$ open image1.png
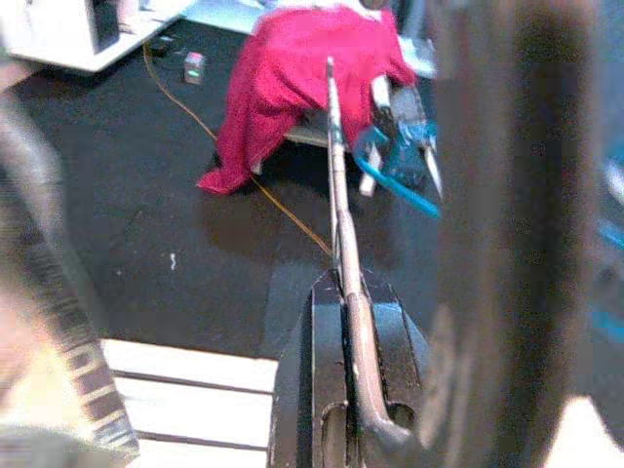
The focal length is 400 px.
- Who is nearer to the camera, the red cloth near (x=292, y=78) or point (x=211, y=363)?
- Point (x=211, y=363)
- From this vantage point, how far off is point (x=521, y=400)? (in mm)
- 61 millimetres
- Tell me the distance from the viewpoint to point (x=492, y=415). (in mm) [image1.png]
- 63 millimetres
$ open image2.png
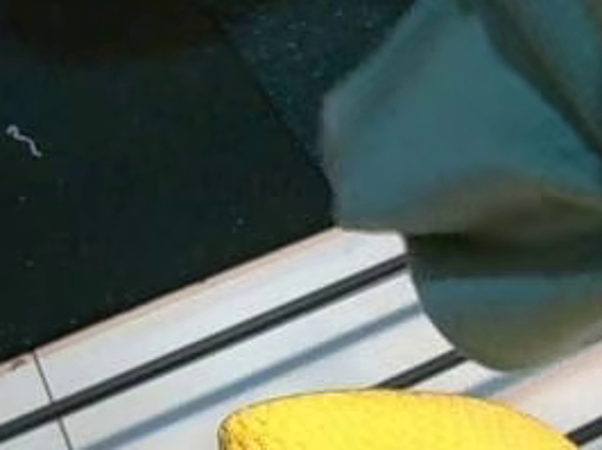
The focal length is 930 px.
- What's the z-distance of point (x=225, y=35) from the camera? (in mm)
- 1180 millimetres
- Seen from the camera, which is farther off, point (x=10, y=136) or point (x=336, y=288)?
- Point (x=10, y=136)
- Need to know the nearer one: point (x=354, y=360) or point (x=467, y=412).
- Point (x=467, y=412)
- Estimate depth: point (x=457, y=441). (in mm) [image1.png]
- 64 millimetres
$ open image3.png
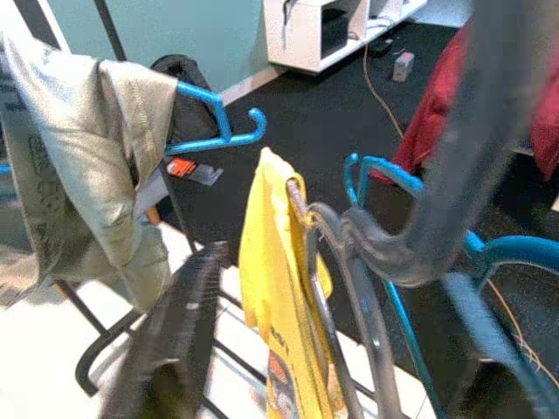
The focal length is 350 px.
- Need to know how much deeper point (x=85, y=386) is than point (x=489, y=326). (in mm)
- 780 millimetres
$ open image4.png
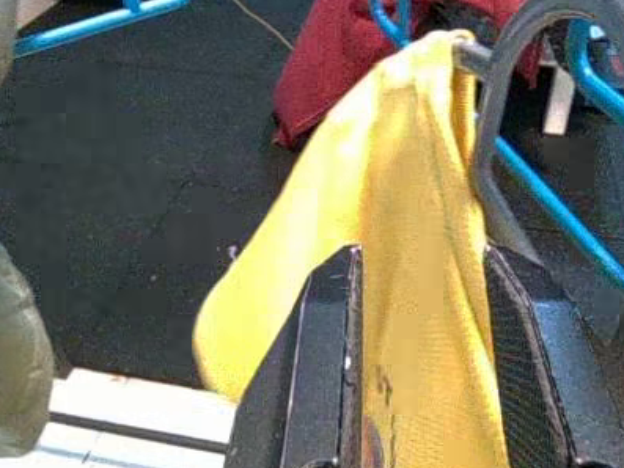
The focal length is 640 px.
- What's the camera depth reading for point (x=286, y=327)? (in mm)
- 85 millimetres
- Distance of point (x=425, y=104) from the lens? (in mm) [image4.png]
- 182 millimetres
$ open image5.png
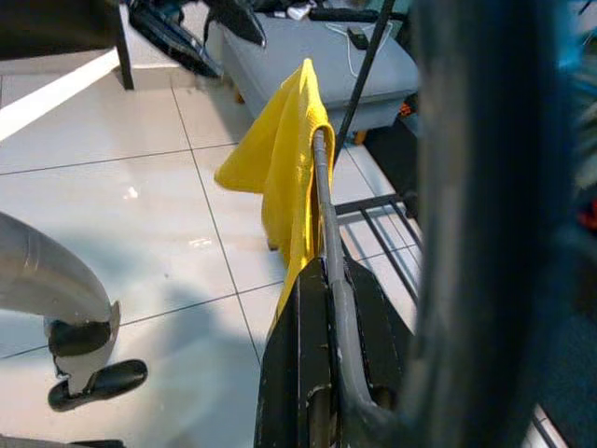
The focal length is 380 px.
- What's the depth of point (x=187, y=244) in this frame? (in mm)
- 1021 millimetres
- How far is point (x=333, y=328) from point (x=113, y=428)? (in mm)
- 856 millimetres
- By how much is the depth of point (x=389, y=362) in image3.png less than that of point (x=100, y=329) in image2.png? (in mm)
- 807 millimetres
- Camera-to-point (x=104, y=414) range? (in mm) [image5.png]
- 747 millimetres
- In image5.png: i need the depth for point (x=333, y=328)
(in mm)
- 71 millimetres
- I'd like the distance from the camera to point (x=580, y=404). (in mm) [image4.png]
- 71 millimetres
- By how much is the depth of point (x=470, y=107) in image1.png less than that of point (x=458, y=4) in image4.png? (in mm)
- 1033 millimetres
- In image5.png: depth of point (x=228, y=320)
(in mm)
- 916 millimetres
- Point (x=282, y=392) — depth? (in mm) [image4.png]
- 76 millimetres
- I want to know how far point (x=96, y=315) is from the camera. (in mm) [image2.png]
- 937 millimetres
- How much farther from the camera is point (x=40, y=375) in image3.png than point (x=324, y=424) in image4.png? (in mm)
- 854 millimetres
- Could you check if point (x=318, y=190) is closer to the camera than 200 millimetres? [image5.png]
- Yes
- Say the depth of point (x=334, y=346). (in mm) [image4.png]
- 81 millimetres
